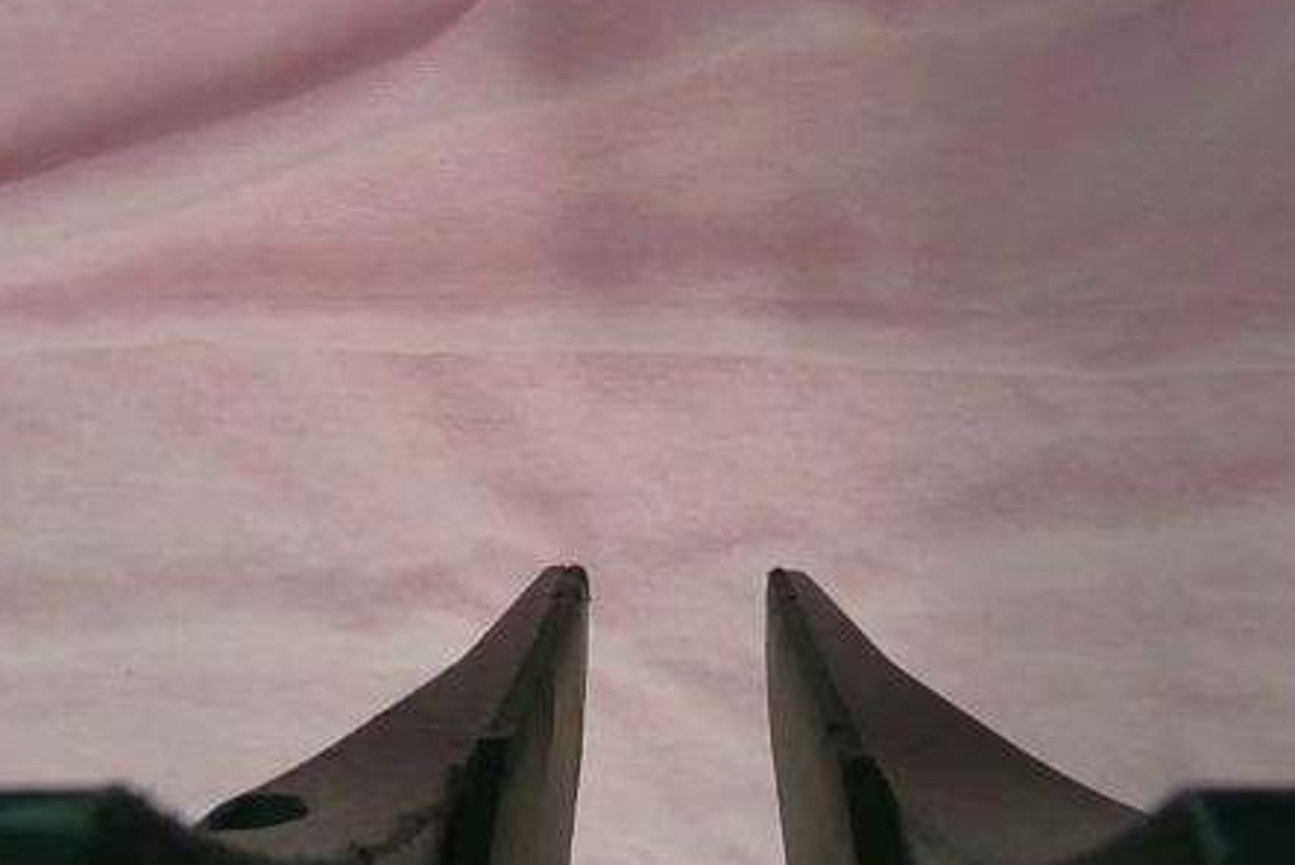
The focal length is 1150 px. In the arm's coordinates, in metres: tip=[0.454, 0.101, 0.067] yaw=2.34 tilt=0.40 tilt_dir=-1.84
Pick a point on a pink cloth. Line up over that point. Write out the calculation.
Pink cloth: at (997, 180)
Spot straight below the gripper: (742, 401)
Offset right in the image: about 0.038 m
Offset up in the image: about 0.040 m
Image right, in the arm's axes = (cos(yaw), sin(yaw)) = (cos(2.34), sin(2.34)) = (-0.696, 0.718)
Image up, in the arm's axes = (-sin(yaw), cos(yaw)) = (-0.718, -0.696)
Move = offset right * image right + offset up * image up = 0.038 * (-0.696, 0.718) + 0.040 * (-0.718, -0.696) = (-0.055, -0.001) m
Goal = tip + move = (0.454, 0.101) + (-0.055, -0.001) = (0.399, 0.100) m
Distance to move = sqrt((-0.055)^2 + (-0.001)^2) = 0.055 m
Lined up to begin with (within 0.02 m)? 0.055 >= 0.02, so no
